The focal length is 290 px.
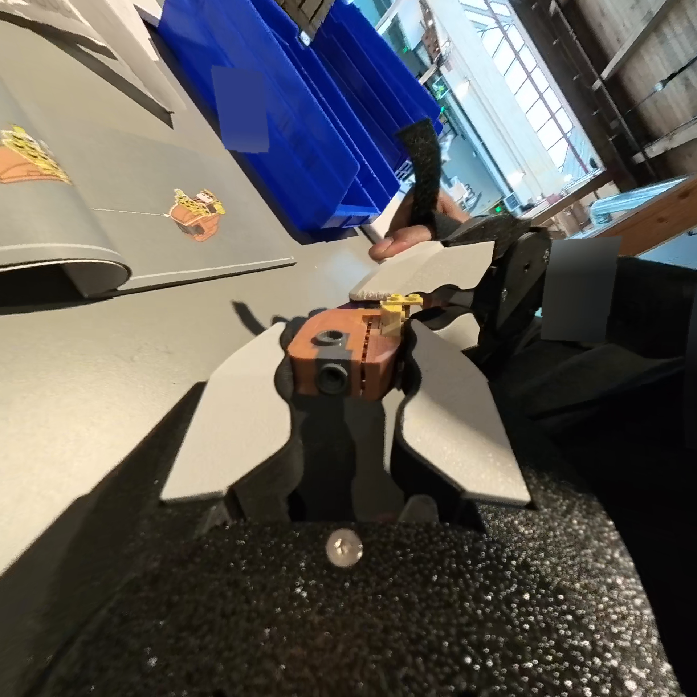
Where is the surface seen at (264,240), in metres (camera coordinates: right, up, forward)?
(-0.083, 0.106, 0.288)

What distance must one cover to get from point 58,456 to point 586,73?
6.201 metres

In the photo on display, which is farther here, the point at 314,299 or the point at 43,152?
the point at 314,299

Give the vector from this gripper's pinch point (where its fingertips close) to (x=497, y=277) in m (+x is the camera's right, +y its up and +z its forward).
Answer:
(0.096, 0.034, 0.044)

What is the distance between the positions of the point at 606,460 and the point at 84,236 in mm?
356

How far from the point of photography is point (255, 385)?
89 millimetres

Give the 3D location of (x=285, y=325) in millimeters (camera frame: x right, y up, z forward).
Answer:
(-26, 9, 120)

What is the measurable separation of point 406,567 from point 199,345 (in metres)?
0.176

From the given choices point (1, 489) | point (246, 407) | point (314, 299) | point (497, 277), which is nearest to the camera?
point (246, 407)

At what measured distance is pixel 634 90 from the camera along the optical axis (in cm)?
371.3

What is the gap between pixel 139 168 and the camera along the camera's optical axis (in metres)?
0.211

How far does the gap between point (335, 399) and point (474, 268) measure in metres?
0.153

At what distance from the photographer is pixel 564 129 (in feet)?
15.466

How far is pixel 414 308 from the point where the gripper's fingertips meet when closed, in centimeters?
19.9

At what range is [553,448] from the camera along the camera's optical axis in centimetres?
7.0

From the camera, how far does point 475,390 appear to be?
0.288 ft

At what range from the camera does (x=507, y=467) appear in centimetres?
6.6

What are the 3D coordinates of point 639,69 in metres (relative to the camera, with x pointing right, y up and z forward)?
(3.491, 3.348, 3.504)

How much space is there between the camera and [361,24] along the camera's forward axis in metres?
0.542

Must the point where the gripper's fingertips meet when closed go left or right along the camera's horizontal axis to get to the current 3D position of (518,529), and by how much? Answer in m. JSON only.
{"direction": "right", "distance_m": 0.033}

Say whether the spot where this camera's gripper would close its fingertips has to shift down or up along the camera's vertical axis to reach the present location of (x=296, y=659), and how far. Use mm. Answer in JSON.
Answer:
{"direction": "down", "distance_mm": 51}

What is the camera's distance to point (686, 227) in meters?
1.223

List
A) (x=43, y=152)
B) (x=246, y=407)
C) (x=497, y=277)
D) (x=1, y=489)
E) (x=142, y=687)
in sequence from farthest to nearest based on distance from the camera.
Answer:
(x=497, y=277), (x=43, y=152), (x=1, y=489), (x=246, y=407), (x=142, y=687)

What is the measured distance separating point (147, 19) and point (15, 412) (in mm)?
443

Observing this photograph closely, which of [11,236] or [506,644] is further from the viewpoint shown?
[11,236]

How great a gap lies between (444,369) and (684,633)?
0.211 meters

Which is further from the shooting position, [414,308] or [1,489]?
[414,308]
